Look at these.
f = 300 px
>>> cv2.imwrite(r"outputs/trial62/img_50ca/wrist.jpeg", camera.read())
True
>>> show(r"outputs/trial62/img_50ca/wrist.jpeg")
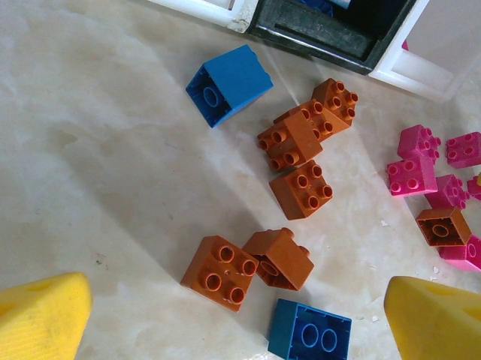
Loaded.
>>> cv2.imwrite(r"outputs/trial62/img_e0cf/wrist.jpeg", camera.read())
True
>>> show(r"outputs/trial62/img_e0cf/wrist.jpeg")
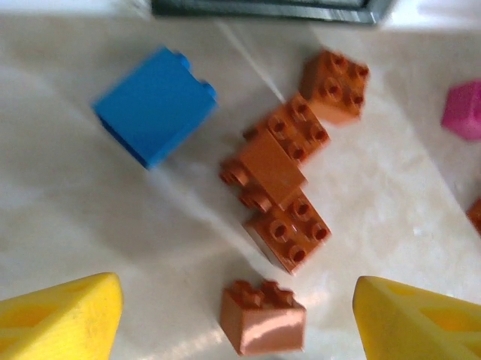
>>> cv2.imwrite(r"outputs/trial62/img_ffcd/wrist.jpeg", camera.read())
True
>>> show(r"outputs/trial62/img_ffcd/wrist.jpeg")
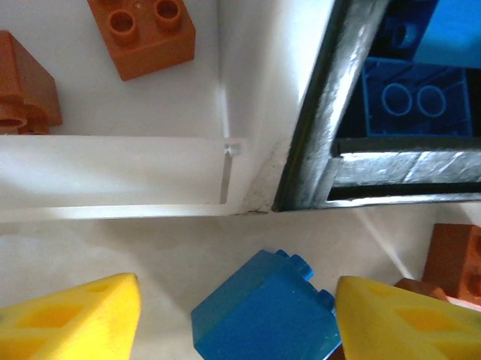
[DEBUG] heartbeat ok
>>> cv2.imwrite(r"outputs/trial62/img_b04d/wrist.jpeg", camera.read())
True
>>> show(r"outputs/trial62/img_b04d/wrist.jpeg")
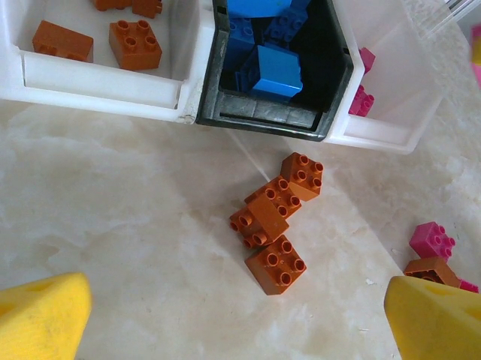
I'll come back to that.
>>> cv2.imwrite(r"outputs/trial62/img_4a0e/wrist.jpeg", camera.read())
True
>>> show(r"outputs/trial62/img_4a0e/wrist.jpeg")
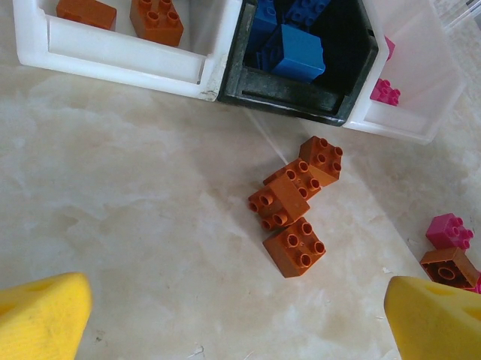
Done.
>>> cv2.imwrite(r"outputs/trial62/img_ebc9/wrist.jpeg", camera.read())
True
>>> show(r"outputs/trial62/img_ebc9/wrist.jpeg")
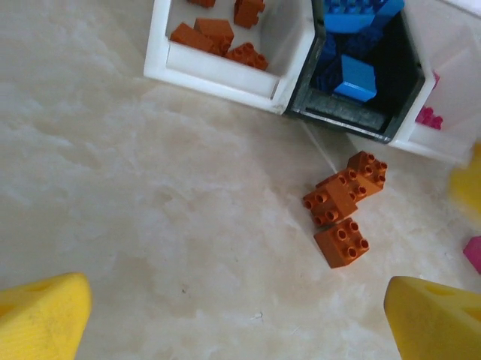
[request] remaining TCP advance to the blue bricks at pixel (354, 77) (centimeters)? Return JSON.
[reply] {"answer_cm": 21.4}
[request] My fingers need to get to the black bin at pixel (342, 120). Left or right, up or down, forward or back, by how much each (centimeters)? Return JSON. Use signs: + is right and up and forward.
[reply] {"right_cm": 9.7, "up_cm": 0.4, "forward_cm": 20.3}
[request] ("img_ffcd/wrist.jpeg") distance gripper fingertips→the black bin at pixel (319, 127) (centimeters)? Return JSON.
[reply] {"answer_cm": 5.6}
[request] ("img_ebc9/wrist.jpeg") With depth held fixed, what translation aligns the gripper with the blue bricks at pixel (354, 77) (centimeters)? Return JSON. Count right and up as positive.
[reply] {"right_cm": 10.7, "up_cm": 4.0}
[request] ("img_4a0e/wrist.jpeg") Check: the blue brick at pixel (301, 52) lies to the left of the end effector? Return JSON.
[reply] {"answer": false}
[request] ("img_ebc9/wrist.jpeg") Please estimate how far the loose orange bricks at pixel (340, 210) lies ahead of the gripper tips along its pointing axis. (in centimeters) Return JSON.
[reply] {"answer_cm": 13.3}
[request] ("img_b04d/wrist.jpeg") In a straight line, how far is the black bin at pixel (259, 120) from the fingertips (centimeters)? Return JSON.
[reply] {"answer_cm": 16.6}
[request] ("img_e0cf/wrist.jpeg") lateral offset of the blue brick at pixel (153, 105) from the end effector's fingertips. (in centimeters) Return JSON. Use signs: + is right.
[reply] {"right_cm": -3.3}
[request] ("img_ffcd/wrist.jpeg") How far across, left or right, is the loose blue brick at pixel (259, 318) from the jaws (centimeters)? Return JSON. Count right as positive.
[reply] {"right_cm": 0.7}
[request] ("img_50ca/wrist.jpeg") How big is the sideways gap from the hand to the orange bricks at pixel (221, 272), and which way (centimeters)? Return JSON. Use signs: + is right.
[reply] {"right_cm": -0.9}
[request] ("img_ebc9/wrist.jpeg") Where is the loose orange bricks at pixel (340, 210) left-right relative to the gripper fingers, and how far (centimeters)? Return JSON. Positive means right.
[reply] {"right_cm": 8.2}
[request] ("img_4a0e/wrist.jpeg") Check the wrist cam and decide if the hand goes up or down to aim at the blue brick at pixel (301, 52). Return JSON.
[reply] {"answer": "up"}
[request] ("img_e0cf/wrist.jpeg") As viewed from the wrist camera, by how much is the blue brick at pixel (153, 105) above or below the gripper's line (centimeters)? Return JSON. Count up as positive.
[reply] {"up_cm": 4.8}
